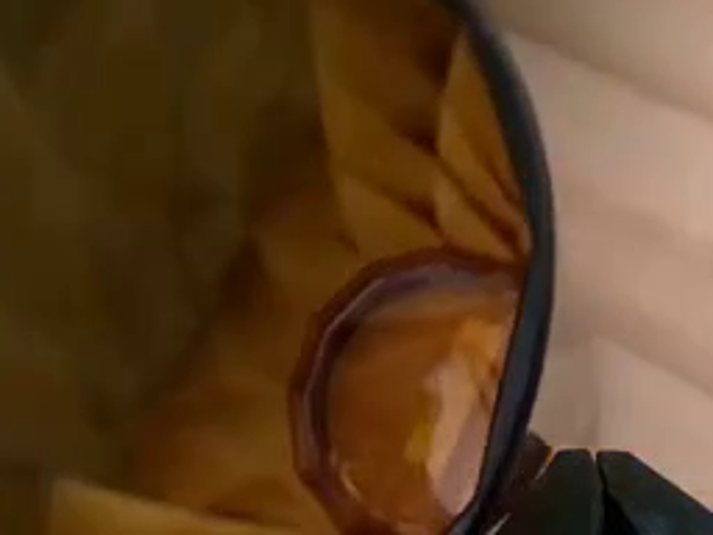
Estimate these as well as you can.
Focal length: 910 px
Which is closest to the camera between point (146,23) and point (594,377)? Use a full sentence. Between point (146,23) and point (594,377), the one more in the foreground is point (146,23).
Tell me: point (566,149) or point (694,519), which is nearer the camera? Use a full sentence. The nearer to the camera, of point (566,149) and point (694,519), is point (694,519).
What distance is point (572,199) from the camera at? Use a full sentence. From the lens, point (572,199) is about 19.1 centimeters away.
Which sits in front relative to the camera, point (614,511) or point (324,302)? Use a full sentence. Comparing how far point (614,511) and point (324,302) are from the camera, the nearer is point (614,511).
